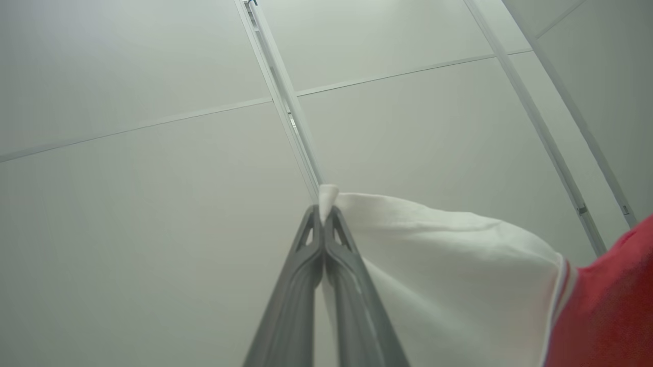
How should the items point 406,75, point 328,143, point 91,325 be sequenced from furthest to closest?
point 406,75
point 328,143
point 91,325

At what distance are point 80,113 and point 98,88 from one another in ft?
0.29

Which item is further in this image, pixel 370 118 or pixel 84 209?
pixel 370 118

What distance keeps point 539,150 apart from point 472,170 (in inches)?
15.20

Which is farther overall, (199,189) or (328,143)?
(328,143)

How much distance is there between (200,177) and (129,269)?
0.28m

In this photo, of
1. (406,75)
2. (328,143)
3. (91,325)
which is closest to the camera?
(91,325)

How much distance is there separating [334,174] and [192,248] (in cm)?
44.5

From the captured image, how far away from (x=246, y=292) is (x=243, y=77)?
2.132 feet

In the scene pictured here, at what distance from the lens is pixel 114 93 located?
0.68 m

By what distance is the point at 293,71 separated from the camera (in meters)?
0.84

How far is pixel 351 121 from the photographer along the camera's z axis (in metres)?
0.84

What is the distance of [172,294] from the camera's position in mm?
588

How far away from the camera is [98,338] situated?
0.53 metres

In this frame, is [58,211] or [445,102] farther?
[445,102]

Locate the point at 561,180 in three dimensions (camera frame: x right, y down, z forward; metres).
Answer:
(0.973, -0.062, 0.999)

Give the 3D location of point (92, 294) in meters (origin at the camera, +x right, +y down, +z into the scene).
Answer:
(-0.535, 0.228, 0.545)

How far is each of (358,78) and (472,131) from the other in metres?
0.48

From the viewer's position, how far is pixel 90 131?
2.102 ft

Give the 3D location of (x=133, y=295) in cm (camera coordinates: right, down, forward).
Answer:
(-45.1, 23.5, 56.6)

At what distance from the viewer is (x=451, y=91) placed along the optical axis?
982 mm

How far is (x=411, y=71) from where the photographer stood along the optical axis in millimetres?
961

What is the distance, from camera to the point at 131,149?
653mm
